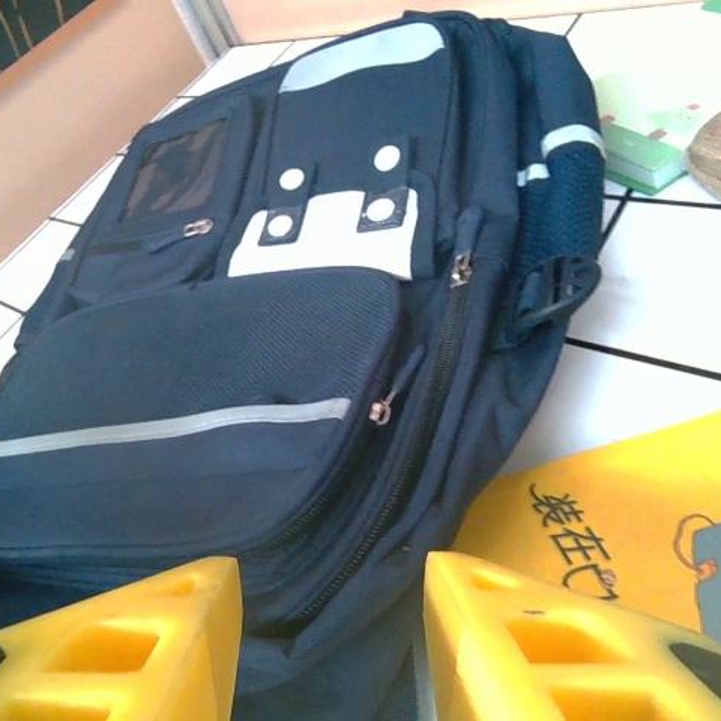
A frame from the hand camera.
Does the straight-line distance between the gripper's fingertips and the yellow-covered book at column 672, row 524 exceed 11 cm?

Yep.

Horizontally in the photo, is the path from the yellow-covered book at column 672, row 524 to the bag at column 292, row 341 to the right or to the left?

Left.

In the image, to move the yellow-covered book at column 672, row 524 to the bag at column 292, row 341, is the direction down or up?

Up.

